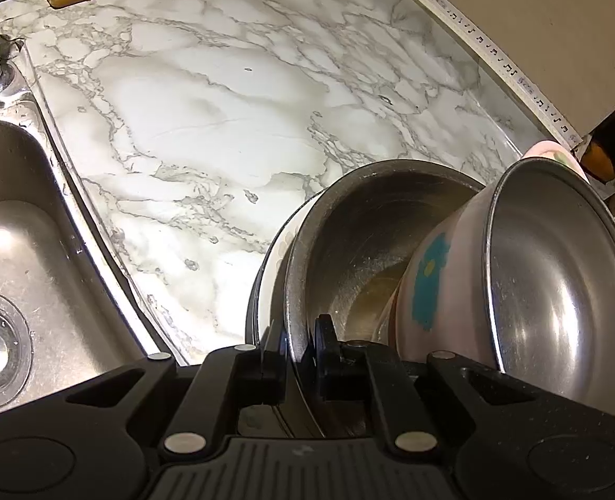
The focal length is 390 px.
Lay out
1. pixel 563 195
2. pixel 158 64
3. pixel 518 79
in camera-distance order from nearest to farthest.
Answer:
pixel 563 195 → pixel 158 64 → pixel 518 79

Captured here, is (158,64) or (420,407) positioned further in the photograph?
(158,64)

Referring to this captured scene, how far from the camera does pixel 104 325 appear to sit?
0.303m

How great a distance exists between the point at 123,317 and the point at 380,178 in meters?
0.166

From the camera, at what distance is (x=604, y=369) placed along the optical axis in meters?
0.142

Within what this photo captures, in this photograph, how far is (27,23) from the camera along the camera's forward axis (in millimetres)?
248

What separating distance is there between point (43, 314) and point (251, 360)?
0.303 m

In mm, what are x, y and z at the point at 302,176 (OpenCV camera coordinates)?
(-4, -52, 279)

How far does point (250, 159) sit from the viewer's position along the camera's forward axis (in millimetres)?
270

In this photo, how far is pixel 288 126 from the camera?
0.977 ft

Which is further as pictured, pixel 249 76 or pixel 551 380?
pixel 249 76

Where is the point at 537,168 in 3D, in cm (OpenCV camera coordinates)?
(9.1, -3.1, 13.4)

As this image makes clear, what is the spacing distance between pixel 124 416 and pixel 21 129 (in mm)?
284

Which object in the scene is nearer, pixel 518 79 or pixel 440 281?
pixel 440 281

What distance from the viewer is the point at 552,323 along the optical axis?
0.158 meters

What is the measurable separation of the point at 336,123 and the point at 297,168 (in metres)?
0.069

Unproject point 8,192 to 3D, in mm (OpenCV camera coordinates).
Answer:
(-288, -52, 298)

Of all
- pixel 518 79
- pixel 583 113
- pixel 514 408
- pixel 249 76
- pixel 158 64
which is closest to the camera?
pixel 514 408

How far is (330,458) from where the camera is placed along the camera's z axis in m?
0.059

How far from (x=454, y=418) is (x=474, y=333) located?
0.035 meters

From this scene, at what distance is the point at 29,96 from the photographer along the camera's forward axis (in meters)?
0.242

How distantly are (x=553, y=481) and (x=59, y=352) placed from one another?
1.193 ft

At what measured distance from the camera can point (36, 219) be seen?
0.317 meters
